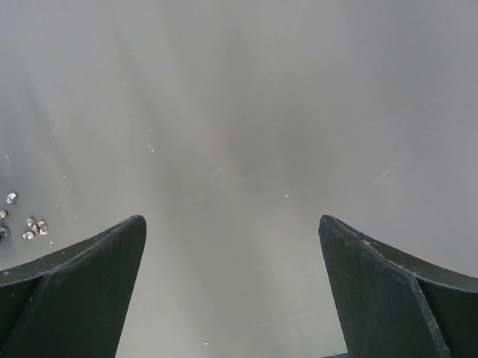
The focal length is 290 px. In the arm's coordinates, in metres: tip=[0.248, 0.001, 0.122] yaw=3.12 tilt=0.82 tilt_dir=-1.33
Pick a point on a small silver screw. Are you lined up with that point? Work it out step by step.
Small silver screw: at (28, 235)
Going straight down, the gripper lands at: (267, 193)
Offset right in the picture ≈ -0.274 m
Offset up in the picture ≈ -0.060 m
Picture right, in the arm's axes = (cos(yaw), sin(yaw)) = (cos(3.12), sin(3.12)) = (-1.000, 0.022)
Picture up, in the arm's axes = (-sin(yaw), cos(yaw)) = (-0.022, -1.000)
Move = offset right * picture right + offset up * picture up = -0.274 * (-1.000, 0.022) + (-0.060) * (-0.022, -1.000) = (0.275, 0.054) m
New position = tip + move = (0.248, 0.001) + (0.275, 0.054) = (0.523, 0.055) m
Length of the move = sqrt(0.275^2 + 0.054^2) = 0.280 m
Lined up (within 0.02 m)? 0.280 >= 0.02, so no
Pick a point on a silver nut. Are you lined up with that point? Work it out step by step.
Silver nut: at (12, 198)
Going straight down, the gripper lands at: (267, 193)
Offset right in the picture ≈ -0.292 m
Offset up in the picture ≈ -0.017 m
Picture right, in the arm's axes = (cos(yaw), sin(yaw)) = (cos(3.12), sin(3.12)) = (-1.000, 0.022)
Picture up, in the arm's axes = (-sin(yaw), cos(yaw)) = (-0.022, -1.000)
Move = offset right * picture right + offset up * picture up = -0.292 * (-1.000, 0.022) + (-0.017) * (-0.022, -1.000) = (0.292, 0.011) m
New position = tip + move = (0.248, 0.001) + (0.292, 0.011) = (0.540, 0.012) m
Length of the move = sqrt(0.292^2 + 0.011^2) = 0.292 m
Lined up (within 0.02 m)? 0.292 >= 0.02, so no
